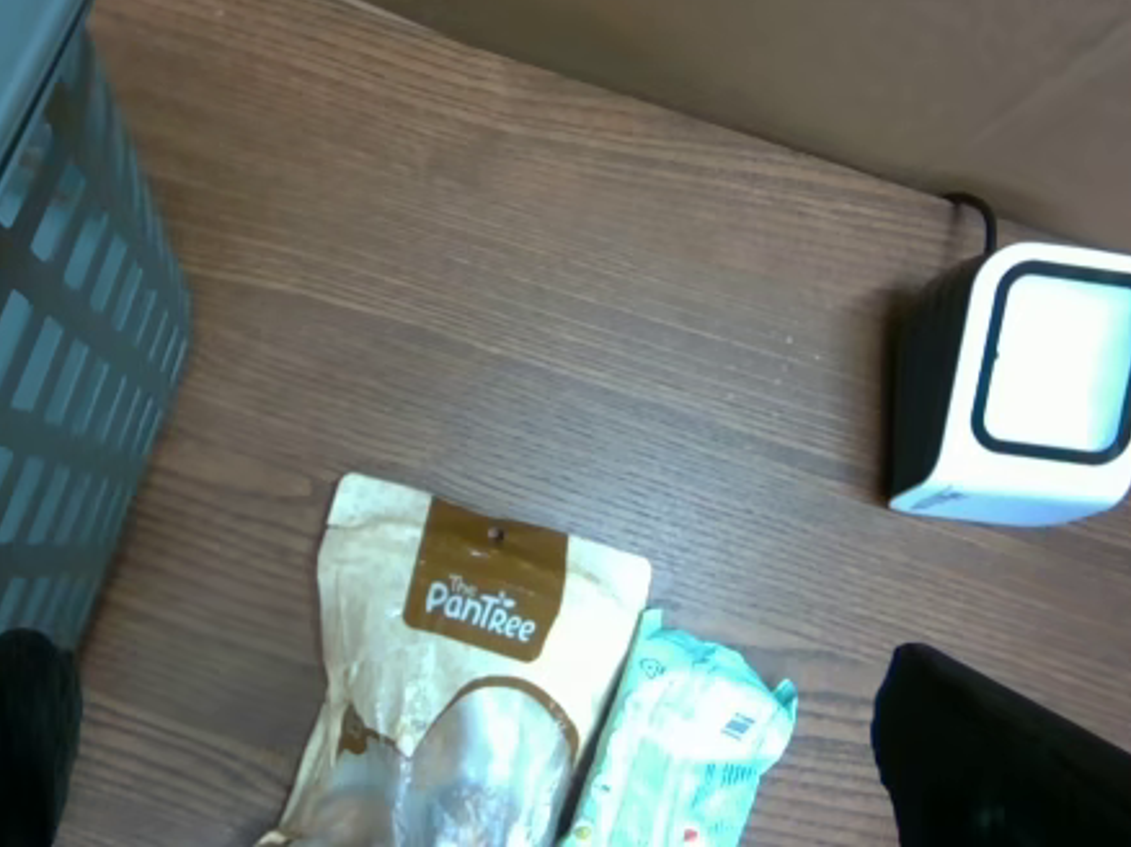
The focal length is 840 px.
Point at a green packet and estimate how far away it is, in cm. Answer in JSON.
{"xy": [701, 726], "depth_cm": 37.4}
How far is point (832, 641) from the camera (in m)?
0.407
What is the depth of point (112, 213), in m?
0.251
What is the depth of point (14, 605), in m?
0.272
